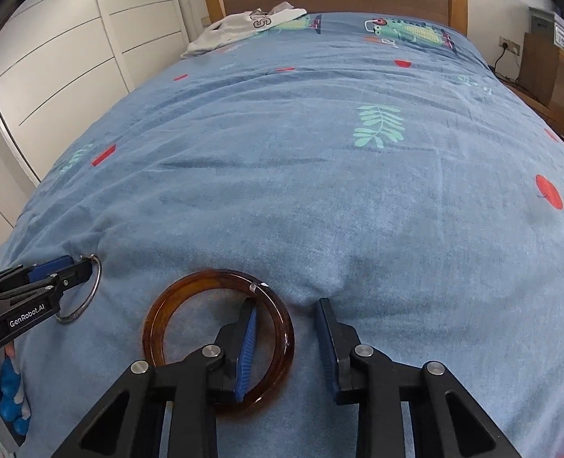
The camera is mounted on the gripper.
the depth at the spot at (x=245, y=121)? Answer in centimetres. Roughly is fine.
23 centimetres
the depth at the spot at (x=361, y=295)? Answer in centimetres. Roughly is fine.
10 centimetres
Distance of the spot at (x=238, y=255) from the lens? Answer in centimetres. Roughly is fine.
13 centimetres
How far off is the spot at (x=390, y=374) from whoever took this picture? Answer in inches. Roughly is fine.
2 inches
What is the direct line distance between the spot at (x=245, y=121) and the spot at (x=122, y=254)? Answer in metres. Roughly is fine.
0.17 metres
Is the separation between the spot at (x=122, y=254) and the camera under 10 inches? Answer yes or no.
yes
